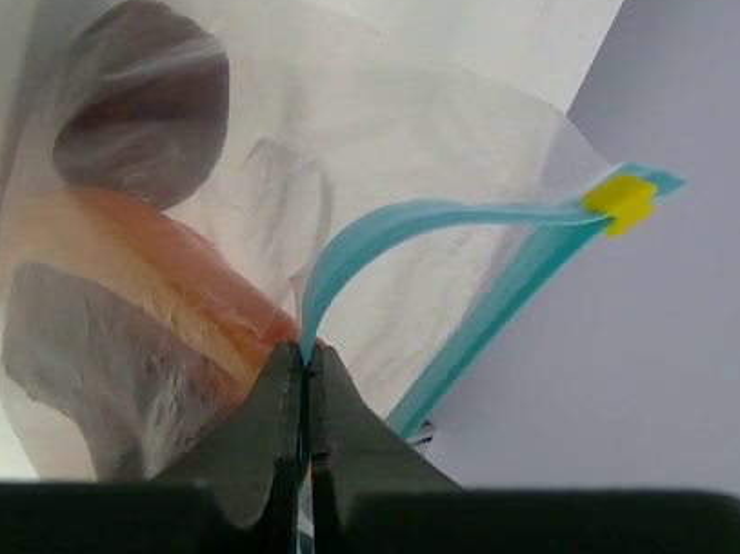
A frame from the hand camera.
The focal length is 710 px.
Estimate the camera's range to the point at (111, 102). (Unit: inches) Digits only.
12.7
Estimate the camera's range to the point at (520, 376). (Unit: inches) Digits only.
34.0
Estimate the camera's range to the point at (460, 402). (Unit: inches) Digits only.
35.7
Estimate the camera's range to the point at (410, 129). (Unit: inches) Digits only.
21.5
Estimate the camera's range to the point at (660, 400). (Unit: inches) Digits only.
30.7
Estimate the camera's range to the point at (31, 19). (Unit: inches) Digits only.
11.6
